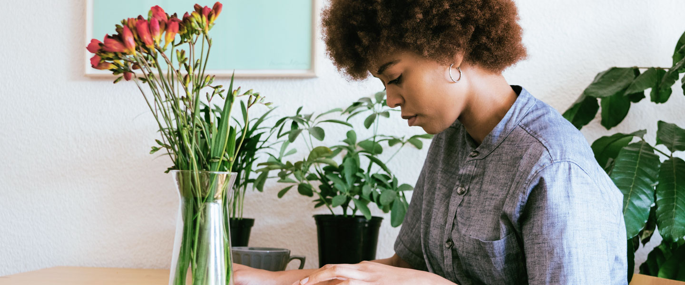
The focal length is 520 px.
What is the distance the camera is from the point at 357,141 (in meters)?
1.38

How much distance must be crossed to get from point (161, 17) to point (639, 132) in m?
0.99

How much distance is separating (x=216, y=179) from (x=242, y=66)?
89cm

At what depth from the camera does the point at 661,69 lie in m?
1.12

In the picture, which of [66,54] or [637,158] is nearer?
[637,158]

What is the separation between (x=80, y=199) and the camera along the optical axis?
58.4 inches

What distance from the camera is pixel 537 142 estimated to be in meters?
0.76

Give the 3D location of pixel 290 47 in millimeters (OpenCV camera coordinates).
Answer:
(-139, -257, 1406)

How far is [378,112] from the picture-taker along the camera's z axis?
1.22m

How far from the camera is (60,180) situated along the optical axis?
1.49 meters

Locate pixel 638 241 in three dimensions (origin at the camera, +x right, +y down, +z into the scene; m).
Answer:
(0.61, 0.20, 1.08)

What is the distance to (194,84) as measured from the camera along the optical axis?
571 mm

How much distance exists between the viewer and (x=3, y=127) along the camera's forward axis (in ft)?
4.99

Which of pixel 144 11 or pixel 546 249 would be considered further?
pixel 144 11

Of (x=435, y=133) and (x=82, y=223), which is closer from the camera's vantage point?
(x=435, y=133)

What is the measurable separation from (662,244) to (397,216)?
0.57 meters

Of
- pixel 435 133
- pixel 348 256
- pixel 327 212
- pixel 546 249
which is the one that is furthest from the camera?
pixel 327 212

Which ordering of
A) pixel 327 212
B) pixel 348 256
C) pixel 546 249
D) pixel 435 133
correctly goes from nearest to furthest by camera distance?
pixel 546 249, pixel 435 133, pixel 348 256, pixel 327 212

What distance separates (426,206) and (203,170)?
21.5 inches

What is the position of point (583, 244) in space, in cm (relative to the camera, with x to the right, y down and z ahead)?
(31, 13, 66)

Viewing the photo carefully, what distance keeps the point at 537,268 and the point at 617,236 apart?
0.13m

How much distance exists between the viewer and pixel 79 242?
1.48 meters

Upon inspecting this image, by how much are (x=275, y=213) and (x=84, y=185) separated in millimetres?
562
